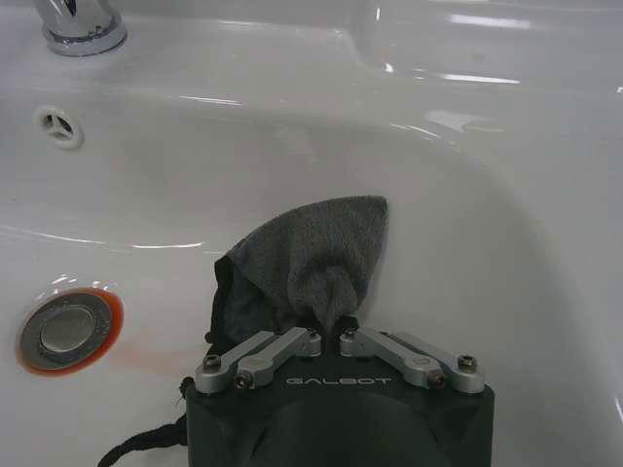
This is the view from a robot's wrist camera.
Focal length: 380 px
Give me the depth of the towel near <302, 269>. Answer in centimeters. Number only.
17.8

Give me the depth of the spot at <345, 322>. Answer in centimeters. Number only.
17.2

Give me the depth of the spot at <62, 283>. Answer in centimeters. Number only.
26.8

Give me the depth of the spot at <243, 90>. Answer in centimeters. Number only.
21.8

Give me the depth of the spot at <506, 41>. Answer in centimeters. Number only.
21.6

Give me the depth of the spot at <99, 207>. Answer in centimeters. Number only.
26.3

